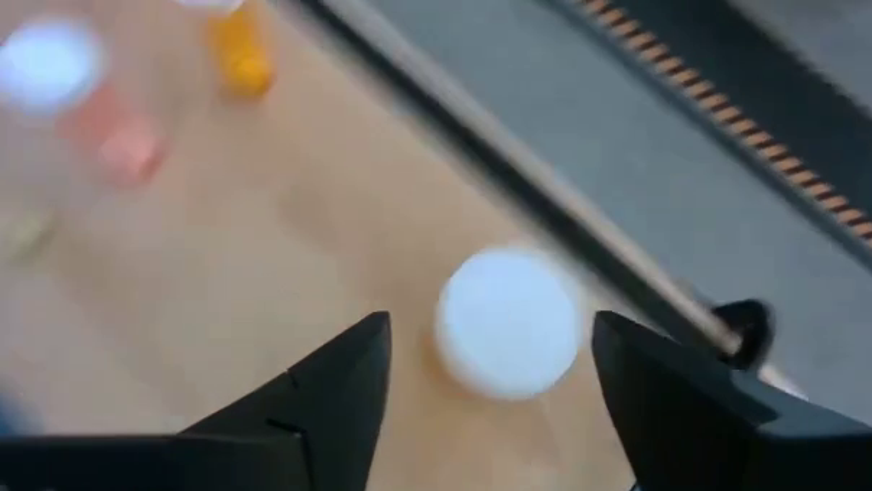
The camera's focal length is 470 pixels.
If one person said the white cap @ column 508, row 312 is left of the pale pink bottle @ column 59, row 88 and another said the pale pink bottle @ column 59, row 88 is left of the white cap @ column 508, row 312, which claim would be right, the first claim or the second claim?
The second claim

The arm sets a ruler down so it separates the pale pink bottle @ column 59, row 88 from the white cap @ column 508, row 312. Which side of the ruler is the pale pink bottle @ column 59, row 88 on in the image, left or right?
Left

